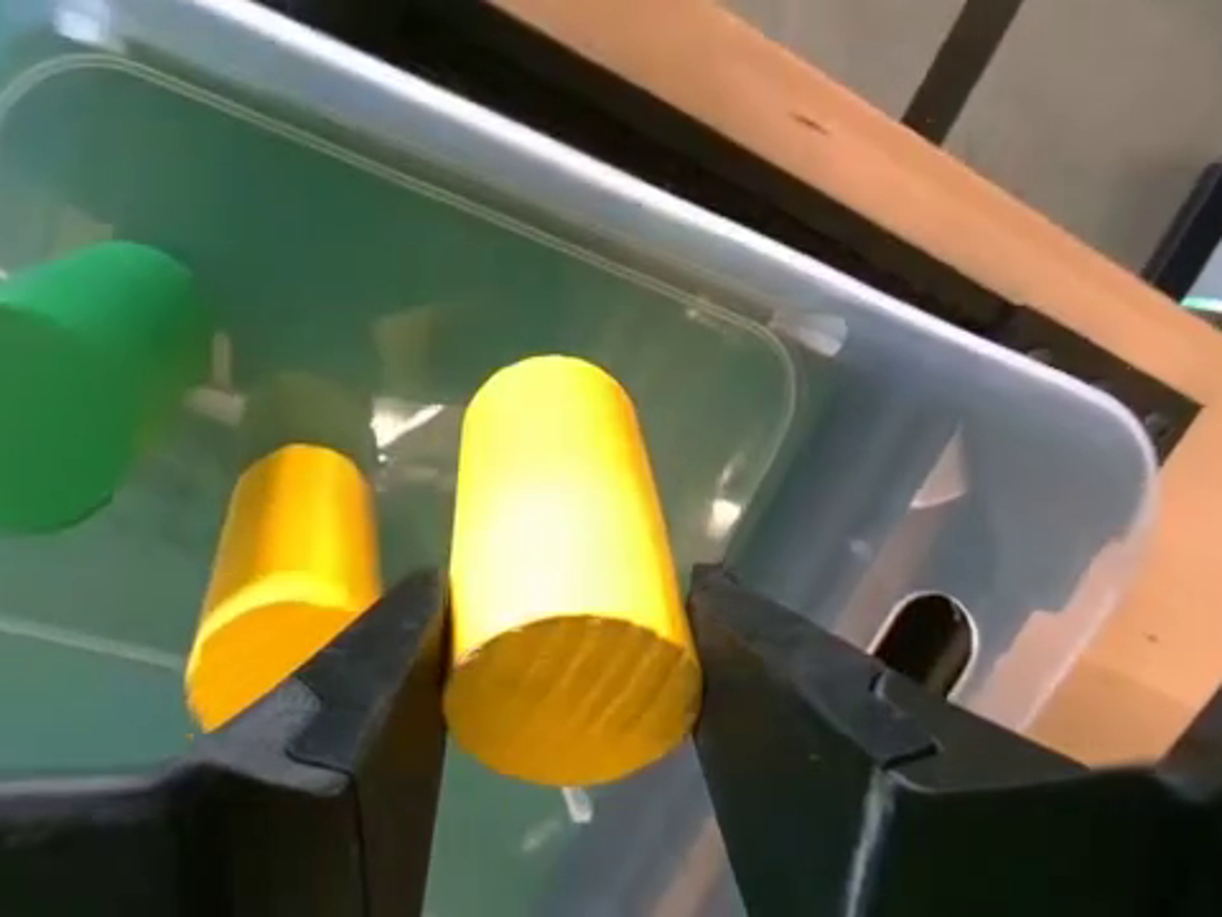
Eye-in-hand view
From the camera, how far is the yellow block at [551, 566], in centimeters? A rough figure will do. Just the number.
9

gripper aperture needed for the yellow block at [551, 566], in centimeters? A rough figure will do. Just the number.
3

